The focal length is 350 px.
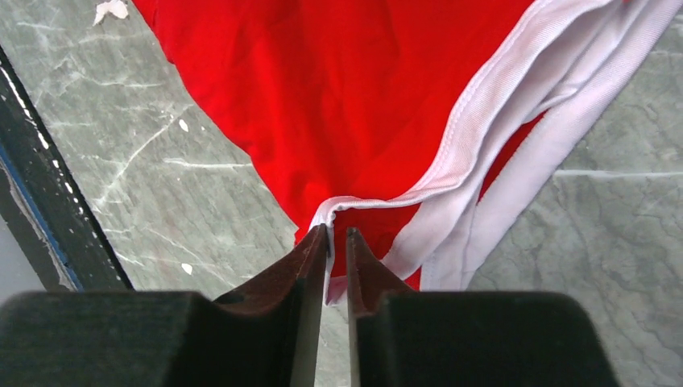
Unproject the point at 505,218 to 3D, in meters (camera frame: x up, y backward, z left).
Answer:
(-0.012, -0.159, -0.072)

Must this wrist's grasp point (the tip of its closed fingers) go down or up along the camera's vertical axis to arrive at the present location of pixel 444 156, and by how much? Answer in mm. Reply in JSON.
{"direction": "up", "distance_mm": 34}

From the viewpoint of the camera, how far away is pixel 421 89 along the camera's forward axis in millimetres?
152

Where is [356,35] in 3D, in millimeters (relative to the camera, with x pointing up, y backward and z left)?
(67, -150, -4)

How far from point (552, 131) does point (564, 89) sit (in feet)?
0.054

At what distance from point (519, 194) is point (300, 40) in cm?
11.9

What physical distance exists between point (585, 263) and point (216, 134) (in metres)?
0.206

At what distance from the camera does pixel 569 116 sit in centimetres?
13.7

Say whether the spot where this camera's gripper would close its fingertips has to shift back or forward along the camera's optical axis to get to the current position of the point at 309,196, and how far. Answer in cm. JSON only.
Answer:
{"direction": "forward", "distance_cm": 2.1}

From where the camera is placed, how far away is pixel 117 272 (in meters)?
0.293

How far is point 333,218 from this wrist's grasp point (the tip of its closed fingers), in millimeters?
9

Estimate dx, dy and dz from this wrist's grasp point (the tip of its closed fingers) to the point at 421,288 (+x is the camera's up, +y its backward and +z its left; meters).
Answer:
(-0.030, -0.026, -0.043)

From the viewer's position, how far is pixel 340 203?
0.508ft

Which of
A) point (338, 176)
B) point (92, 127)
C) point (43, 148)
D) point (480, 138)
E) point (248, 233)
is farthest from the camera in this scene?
point (43, 148)

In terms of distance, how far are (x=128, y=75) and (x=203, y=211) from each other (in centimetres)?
10.0

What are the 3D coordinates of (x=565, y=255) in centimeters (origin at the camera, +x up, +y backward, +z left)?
(-2.9, -15.7, -9.9)

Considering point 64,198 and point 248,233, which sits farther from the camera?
point 64,198

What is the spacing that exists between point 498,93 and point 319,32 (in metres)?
0.080

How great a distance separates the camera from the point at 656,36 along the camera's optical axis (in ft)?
0.397

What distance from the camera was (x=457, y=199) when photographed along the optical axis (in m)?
0.153

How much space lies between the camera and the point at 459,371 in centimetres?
2.9

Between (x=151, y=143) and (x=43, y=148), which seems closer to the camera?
(x=151, y=143)

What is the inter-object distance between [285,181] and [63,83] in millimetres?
207

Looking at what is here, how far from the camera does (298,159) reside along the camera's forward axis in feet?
0.544

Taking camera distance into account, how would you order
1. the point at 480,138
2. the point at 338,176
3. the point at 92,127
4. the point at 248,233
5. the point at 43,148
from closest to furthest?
the point at 480,138 < the point at 338,176 < the point at 248,233 < the point at 92,127 < the point at 43,148

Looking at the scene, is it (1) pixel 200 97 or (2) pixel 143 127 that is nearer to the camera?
(1) pixel 200 97

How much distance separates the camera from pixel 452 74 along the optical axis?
146 mm
